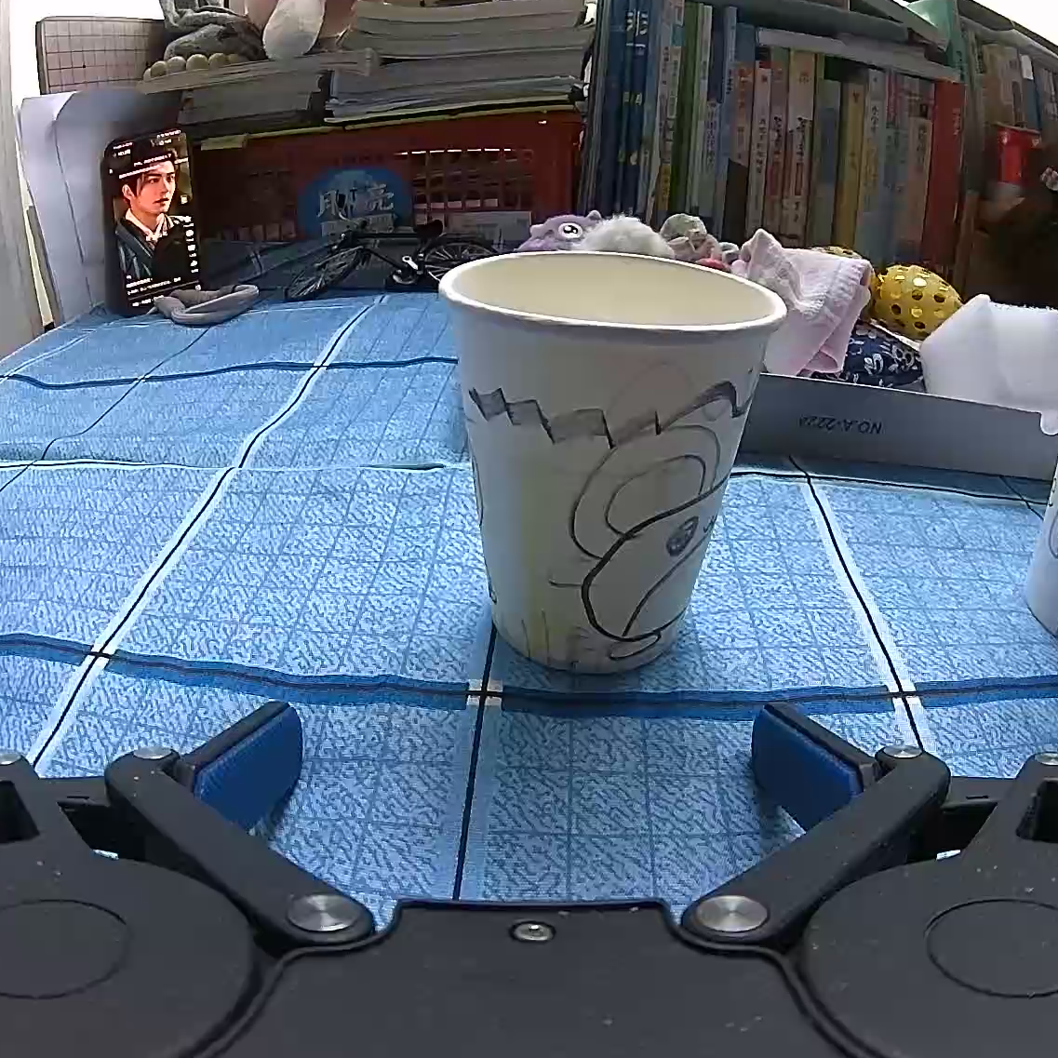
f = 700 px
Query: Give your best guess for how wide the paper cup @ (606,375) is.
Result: about 5.9 cm
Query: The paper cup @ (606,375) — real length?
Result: about 10.3 cm
